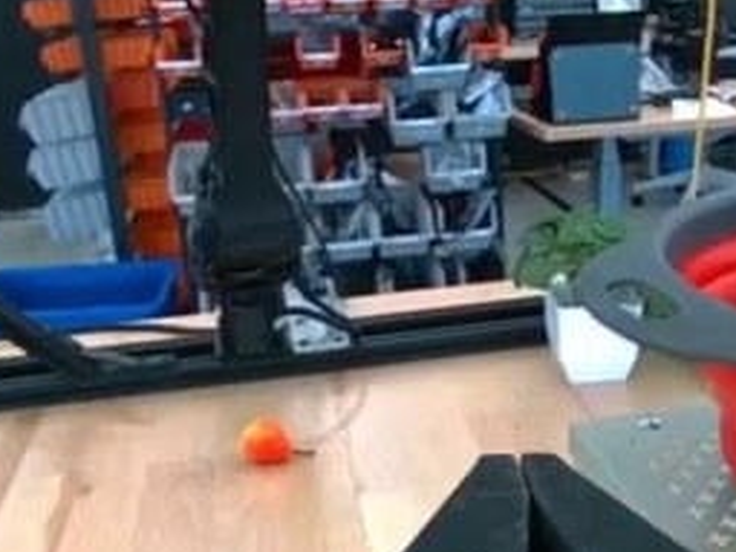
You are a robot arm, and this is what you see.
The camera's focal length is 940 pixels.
excess range of the point at <454, 24> relative to the point at <578, 437> (meters) = 2.12
camera depth of the point at <313, 59> (meters) = 2.51
the point at <460, 174> camera depth (meters) = 2.60
the point at <486, 59> depth value (meters) = 2.54
distance from camera to the point at <385, 47> (meters) = 2.51
